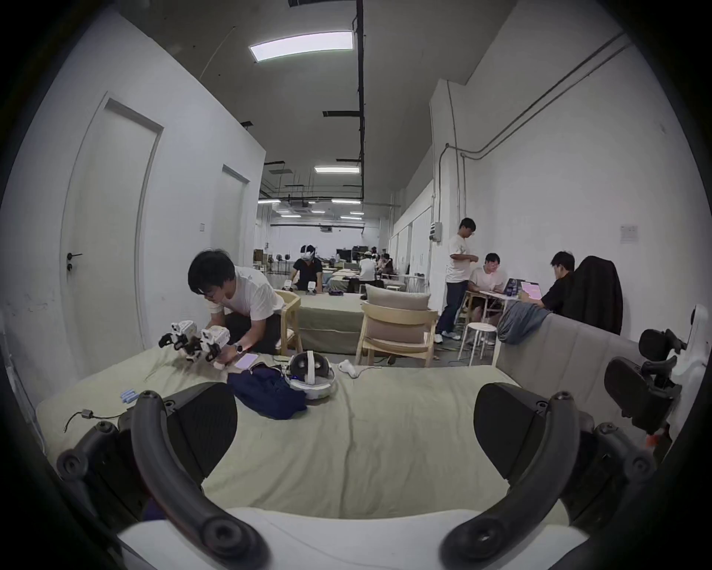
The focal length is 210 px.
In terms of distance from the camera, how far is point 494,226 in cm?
290.3

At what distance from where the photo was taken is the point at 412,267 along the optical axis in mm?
5872

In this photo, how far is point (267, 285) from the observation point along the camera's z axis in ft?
3.686

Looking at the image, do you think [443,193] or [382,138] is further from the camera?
[382,138]

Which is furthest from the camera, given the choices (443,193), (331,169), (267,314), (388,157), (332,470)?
(388,157)

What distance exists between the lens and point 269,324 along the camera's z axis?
3.950 ft

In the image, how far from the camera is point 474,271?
8.875 feet

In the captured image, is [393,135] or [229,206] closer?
[229,206]

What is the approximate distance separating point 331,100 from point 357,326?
221.68 inches

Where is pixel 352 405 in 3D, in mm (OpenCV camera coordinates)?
(-12, 435, 689)

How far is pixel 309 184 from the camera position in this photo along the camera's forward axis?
806.8cm

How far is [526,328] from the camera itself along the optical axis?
2.413ft

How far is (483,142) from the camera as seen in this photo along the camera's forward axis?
9.386ft

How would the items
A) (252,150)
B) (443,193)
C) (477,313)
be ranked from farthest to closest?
(443,193) → (252,150) → (477,313)

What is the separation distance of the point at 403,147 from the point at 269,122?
455.7 centimetres

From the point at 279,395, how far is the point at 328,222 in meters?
7.917

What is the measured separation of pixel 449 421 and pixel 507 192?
10.865ft

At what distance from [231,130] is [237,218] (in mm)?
1443

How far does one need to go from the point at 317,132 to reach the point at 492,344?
7395mm

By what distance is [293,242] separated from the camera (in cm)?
805.1

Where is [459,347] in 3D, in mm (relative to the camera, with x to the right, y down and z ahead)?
(1315, 791, 2410)

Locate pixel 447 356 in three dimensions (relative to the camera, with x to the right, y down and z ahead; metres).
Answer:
(1.028, 0.802, 2.156)

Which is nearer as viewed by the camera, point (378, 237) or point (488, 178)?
point (488, 178)
